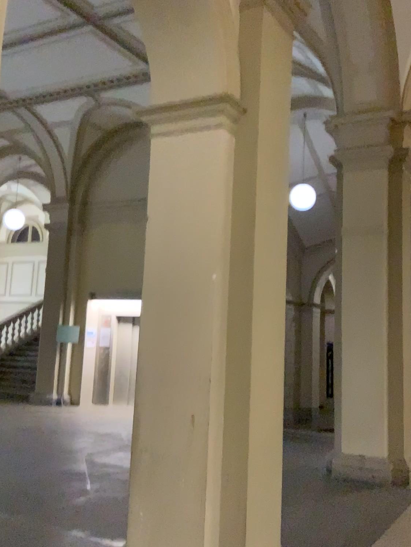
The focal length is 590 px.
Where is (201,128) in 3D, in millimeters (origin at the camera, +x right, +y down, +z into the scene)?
(-29, -959, 3891)

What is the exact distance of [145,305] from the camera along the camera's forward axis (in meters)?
3.98

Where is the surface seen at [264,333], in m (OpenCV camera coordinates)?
(0.40, 0.40, 4.03)

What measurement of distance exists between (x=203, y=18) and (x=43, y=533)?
12.9 feet

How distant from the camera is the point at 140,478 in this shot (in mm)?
3817

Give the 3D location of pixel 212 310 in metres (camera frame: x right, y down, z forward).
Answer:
(0.04, 0.23, 3.73)

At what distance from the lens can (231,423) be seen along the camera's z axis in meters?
3.70

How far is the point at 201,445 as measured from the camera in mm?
3629

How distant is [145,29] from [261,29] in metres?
0.82

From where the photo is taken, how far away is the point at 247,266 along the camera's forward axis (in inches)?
155

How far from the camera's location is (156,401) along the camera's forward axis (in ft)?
12.6

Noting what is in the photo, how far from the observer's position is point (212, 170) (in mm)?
3838

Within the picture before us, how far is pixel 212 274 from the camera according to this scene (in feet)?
12.3

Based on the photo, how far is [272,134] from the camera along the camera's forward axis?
4.17 metres

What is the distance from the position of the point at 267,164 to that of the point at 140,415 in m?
1.91
